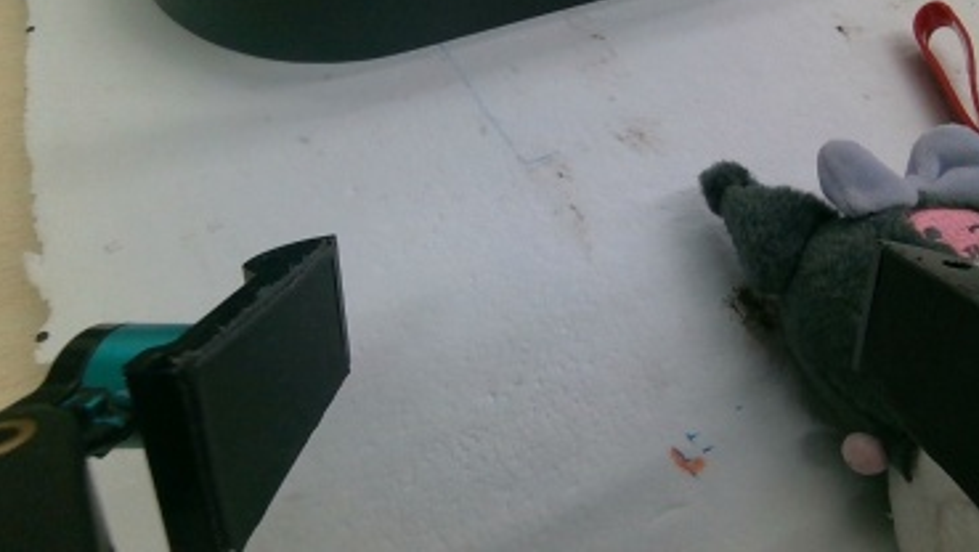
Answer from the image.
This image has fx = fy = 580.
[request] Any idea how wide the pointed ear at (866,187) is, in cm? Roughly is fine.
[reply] 2 centimetres
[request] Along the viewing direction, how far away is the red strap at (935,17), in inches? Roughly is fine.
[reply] 10 inches
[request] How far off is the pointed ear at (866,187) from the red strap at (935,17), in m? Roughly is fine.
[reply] 0.15 metres
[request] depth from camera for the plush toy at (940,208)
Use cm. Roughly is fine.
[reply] 14 centimetres
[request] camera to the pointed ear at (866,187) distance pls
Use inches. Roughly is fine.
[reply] 6 inches
